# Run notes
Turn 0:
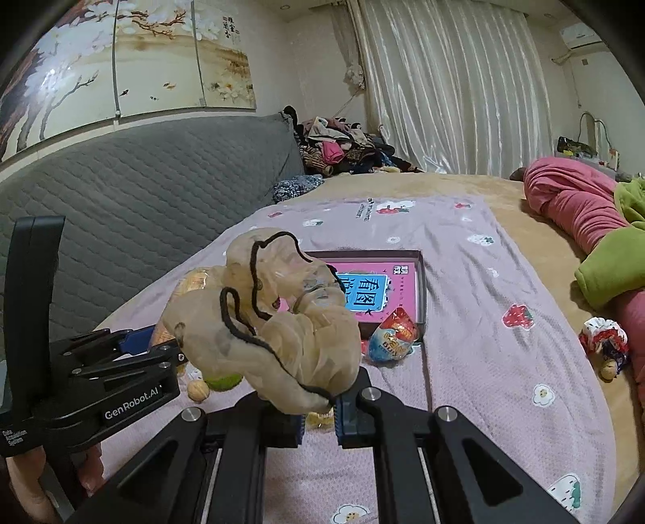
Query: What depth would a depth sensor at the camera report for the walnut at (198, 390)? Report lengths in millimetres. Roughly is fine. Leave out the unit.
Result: 295
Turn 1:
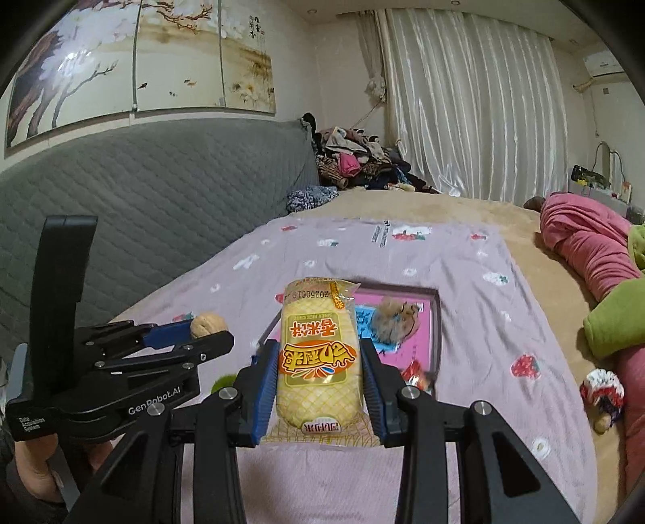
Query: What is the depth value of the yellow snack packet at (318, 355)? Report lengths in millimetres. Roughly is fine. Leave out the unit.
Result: 107
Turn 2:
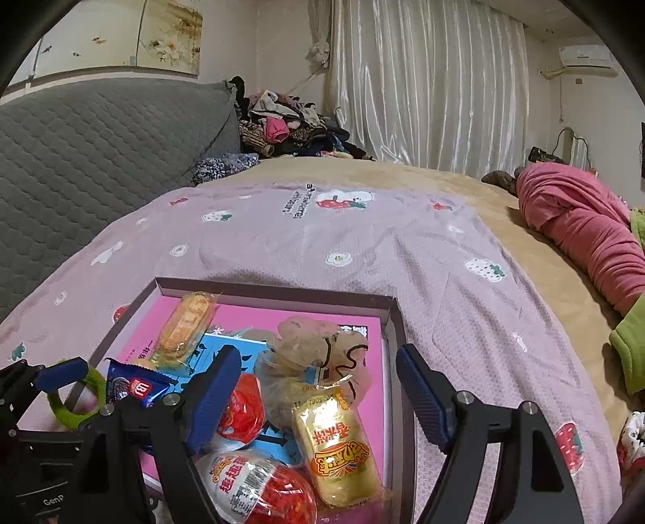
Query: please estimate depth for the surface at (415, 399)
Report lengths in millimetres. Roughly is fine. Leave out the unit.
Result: 87
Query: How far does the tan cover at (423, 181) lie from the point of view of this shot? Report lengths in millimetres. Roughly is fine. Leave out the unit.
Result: 873
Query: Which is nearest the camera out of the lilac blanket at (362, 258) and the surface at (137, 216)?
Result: lilac blanket at (362, 258)
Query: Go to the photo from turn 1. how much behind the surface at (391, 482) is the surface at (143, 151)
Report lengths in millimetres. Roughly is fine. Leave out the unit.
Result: 391
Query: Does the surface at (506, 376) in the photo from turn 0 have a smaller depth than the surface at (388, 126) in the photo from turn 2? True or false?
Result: True.
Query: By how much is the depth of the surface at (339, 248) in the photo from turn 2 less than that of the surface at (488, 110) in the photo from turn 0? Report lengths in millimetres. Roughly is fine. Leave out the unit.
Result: 1267
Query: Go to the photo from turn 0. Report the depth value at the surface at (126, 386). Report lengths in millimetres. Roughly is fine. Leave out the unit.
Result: 80
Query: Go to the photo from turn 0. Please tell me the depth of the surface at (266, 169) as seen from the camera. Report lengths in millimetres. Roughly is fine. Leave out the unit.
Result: 1329
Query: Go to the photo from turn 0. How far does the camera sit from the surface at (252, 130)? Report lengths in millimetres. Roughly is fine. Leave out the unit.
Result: 1238
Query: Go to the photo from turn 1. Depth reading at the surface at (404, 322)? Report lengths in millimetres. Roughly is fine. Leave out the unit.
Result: 411
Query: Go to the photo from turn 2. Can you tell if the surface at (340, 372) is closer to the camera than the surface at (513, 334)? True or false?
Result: True.
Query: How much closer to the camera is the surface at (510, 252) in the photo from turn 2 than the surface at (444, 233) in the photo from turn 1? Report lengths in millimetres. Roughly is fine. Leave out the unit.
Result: 394
